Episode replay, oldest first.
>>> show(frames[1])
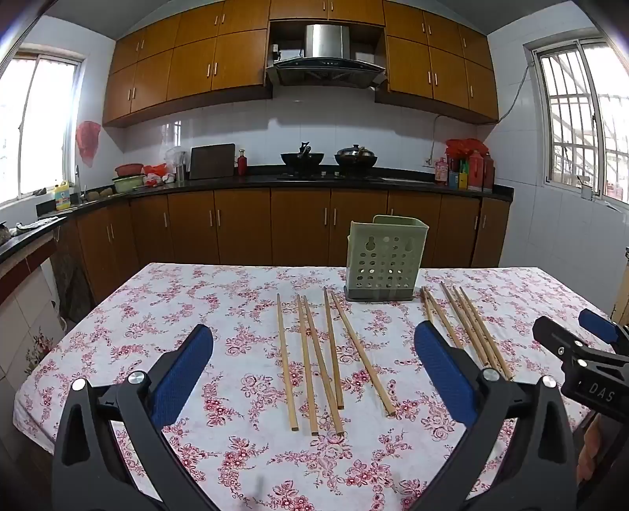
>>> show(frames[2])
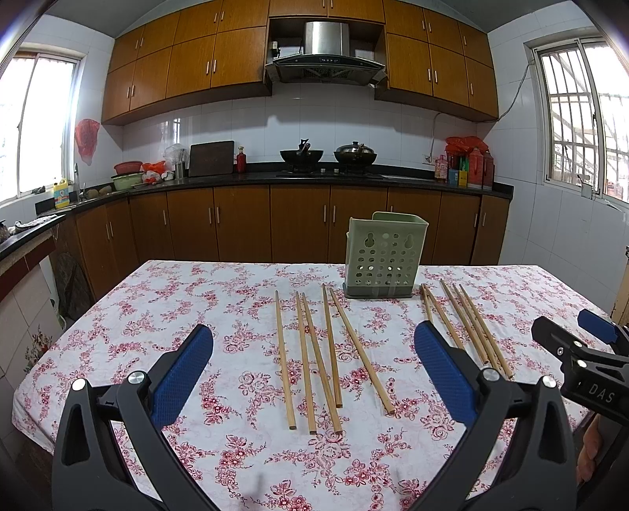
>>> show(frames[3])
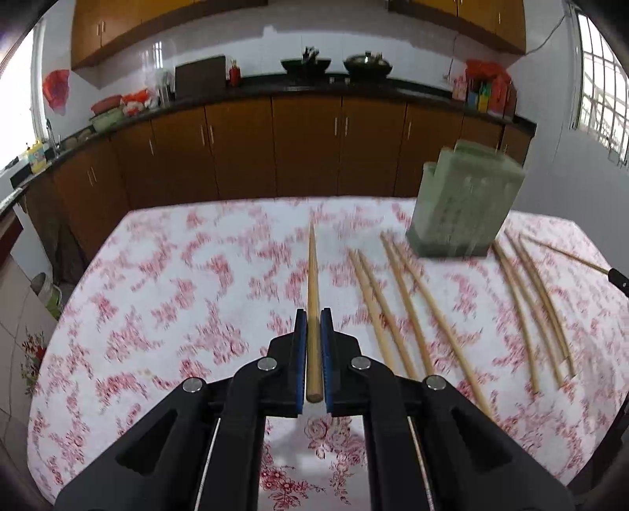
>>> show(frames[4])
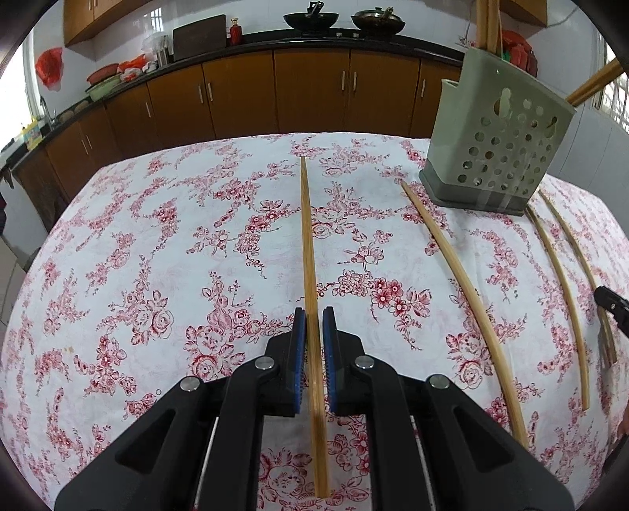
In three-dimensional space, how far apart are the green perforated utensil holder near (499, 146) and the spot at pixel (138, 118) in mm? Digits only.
1662
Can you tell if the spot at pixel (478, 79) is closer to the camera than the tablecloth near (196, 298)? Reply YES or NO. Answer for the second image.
NO.
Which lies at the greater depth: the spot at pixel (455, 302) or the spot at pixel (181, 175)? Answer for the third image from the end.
spot at pixel (181, 175)
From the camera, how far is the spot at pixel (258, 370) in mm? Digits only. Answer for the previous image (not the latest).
70
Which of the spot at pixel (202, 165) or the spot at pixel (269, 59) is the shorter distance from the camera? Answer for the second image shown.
spot at pixel (269, 59)
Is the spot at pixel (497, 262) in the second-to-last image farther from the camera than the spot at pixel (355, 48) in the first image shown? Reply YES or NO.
NO.
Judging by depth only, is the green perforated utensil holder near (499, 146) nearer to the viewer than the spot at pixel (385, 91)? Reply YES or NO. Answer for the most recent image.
YES.
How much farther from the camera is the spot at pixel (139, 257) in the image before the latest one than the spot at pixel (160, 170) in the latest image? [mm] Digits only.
38
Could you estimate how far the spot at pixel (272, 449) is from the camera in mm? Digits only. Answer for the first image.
163
